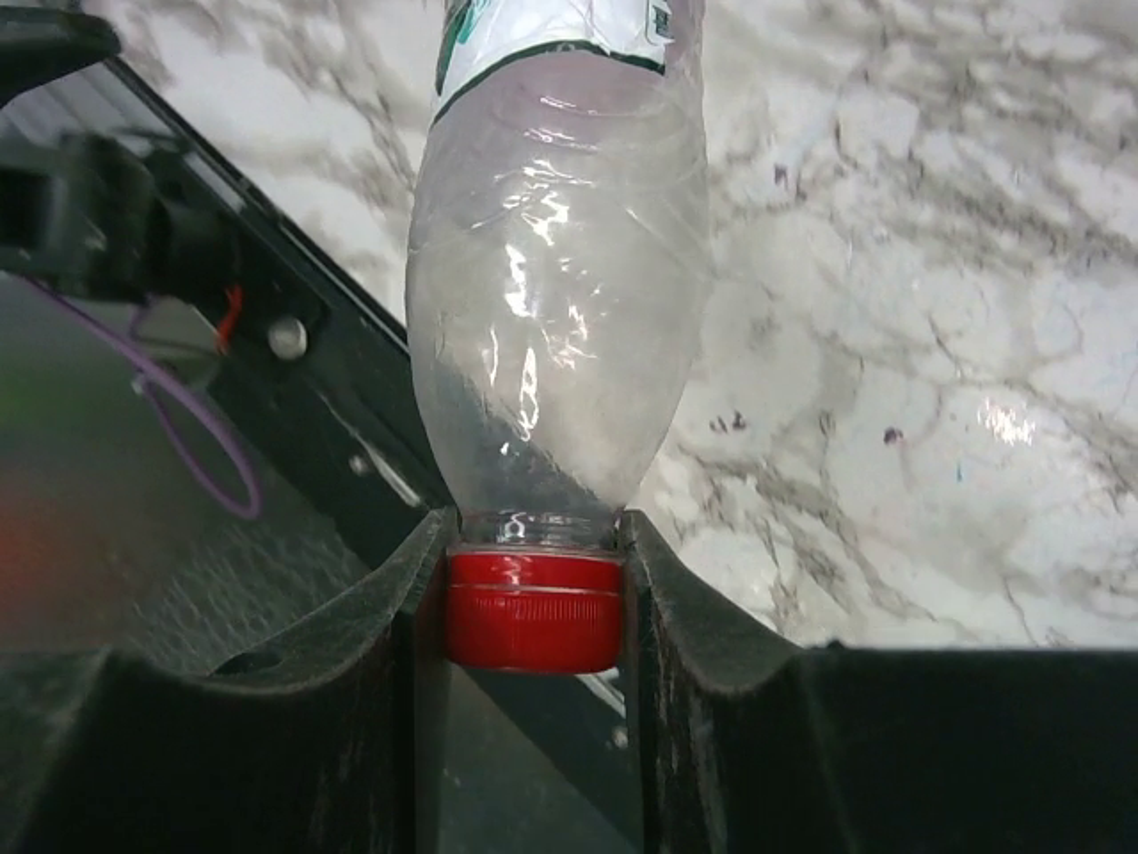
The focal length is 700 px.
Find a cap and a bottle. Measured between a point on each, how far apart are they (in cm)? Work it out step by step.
Cap: at (539, 612), depth ≈ 10.6 cm
Bottle: at (559, 276), depth ≈ 11.8 cm
Offset in the image plane ≈ 5.4 cm
Depth offset = 11.8 - 10.6 = 1.2 cm
Straight-line distance = √(offset in the image plane² + depth offset²) = √(5.4² + 1.2²) = 5.5 cm
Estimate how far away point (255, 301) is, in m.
0.485
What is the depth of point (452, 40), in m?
0.136
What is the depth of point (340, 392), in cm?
46.8
